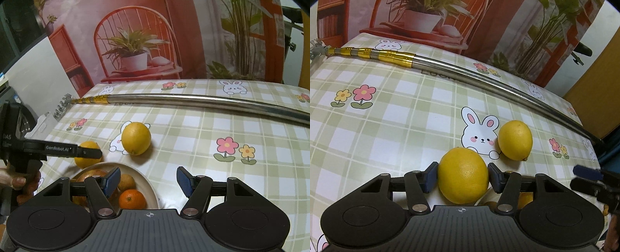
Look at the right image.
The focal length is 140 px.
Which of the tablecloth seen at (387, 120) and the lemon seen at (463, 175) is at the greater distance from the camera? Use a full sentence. Between the lemon seen at (463, 175) and the tablecloth seen at (387, 120), the one that lies farther from the camera is the tablecloth.
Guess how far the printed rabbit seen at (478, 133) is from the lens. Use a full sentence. The camera is separated from the printed rabbit seen at (478, 133) by 22.6cm.
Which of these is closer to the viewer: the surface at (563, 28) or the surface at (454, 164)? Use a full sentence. Weighing the surface at (563, 28) against the surface at (454, 164) for camera distance, the nearer is the surface at (454, 164).
